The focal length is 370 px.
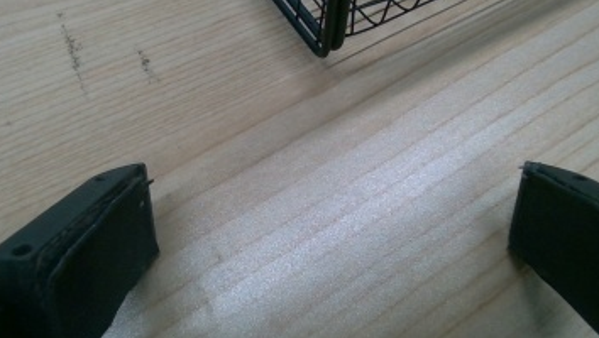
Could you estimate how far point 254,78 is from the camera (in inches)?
4.78

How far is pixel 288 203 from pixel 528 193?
5.8cm

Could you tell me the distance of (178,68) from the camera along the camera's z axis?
0.402ft

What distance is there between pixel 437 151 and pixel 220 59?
7.7cm

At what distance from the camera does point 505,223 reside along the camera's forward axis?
0.332 feet

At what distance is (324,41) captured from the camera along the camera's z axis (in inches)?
4.31

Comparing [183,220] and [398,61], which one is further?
[398,61]

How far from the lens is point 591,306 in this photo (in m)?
0.072

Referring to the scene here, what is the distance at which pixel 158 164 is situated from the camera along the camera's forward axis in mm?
108

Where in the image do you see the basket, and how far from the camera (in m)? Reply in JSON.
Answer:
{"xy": [327, 4], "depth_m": 0.099}

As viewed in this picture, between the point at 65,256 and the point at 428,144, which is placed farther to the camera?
the point at 428,144

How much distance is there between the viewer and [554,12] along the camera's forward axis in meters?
0.135

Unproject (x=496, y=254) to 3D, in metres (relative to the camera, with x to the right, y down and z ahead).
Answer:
(0.052, 0.022, 0.098)

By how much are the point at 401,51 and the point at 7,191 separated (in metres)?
0.130

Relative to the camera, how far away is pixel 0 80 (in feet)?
0.391

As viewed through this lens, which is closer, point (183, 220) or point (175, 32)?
point (183, 220)

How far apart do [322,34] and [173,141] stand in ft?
0.182

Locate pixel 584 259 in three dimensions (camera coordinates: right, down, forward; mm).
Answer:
(55, 17, 71)
